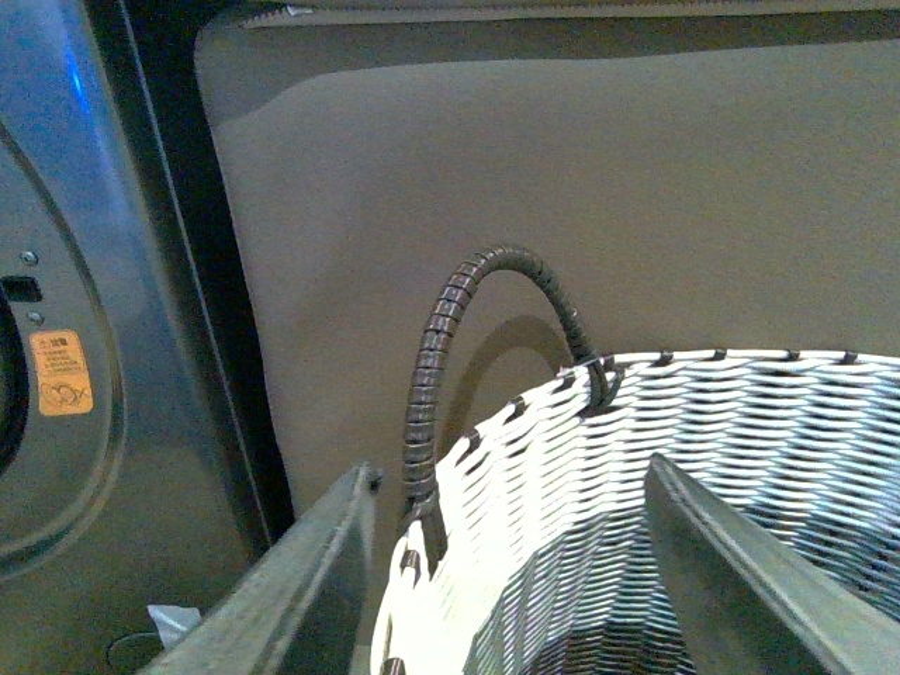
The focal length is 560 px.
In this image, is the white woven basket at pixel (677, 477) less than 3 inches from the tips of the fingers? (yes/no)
yes
